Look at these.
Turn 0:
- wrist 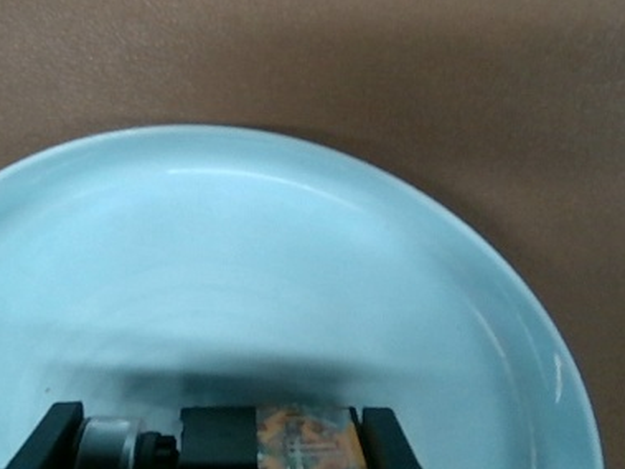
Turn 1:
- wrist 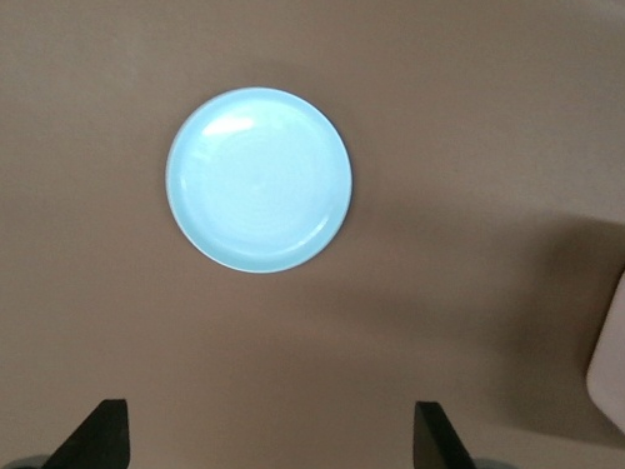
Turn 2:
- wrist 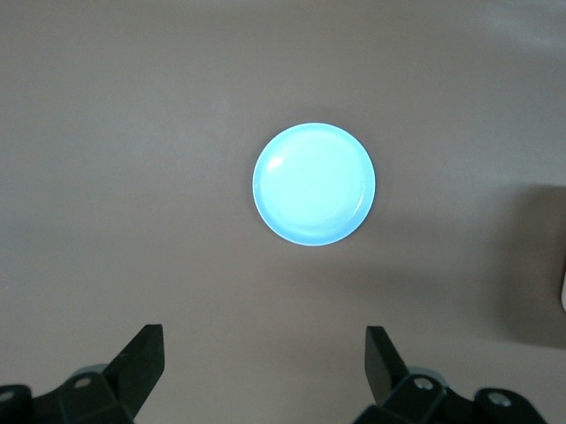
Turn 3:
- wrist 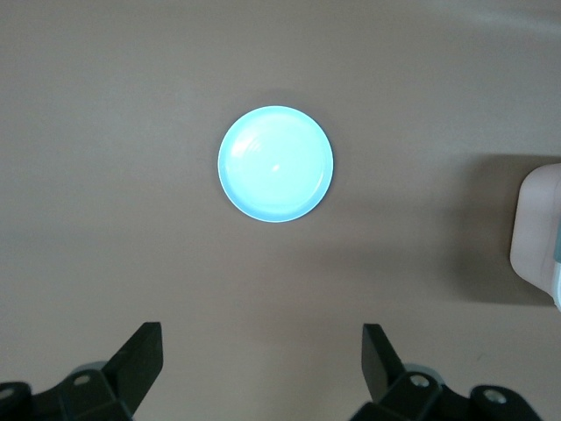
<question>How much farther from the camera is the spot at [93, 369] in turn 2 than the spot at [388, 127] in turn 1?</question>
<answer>7.9 cm.</answer>
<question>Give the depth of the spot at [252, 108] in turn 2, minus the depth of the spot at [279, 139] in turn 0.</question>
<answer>39.9 cm.</answer>
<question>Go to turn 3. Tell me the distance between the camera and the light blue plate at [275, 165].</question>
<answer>Approximately 55.8 cm.</answer>
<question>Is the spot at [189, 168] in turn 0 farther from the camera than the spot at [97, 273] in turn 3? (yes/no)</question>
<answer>No.</answer>
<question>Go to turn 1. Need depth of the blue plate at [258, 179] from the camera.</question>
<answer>Approximately 50.1 cm.</answer>
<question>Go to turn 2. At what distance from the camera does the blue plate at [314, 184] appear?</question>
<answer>Approximately 53.0 cm.</answer>
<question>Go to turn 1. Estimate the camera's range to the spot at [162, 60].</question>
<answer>Approximately 48.3 cm.</answer>
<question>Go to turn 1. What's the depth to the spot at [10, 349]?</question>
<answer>Approximately 52.7 cm.</answer>
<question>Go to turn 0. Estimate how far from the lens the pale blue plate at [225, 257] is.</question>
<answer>Approximately 14.9 cm.</answer>
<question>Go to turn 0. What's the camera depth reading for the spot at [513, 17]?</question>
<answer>Approximately 14.2 cm.</answer>
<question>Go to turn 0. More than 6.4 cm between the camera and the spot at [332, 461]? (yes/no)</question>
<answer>Yes.</answer>
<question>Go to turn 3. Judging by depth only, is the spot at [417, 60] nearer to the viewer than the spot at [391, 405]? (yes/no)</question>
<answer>No.</answer>
